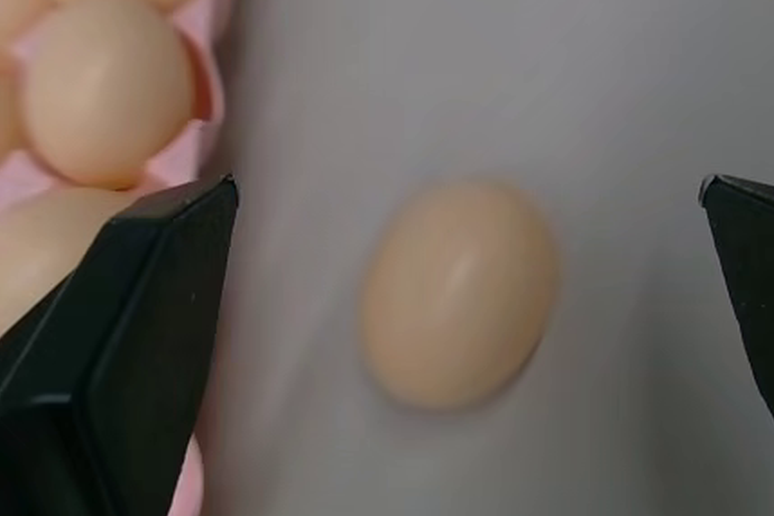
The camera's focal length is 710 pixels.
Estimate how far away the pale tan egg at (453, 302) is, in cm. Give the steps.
Physical size ≈ 4.6 cm
Edge pixels: (413, 405), (501, 184)
Size in the image = √((501 − 413)² + (405 − 184)²) = 238 px
Depth = focal length × physical size ÷ size in the image = 710 × 4.6 ÷ 238 = 13.7 cm
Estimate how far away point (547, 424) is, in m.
0.14
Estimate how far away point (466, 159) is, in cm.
17.3
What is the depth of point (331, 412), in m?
0.15
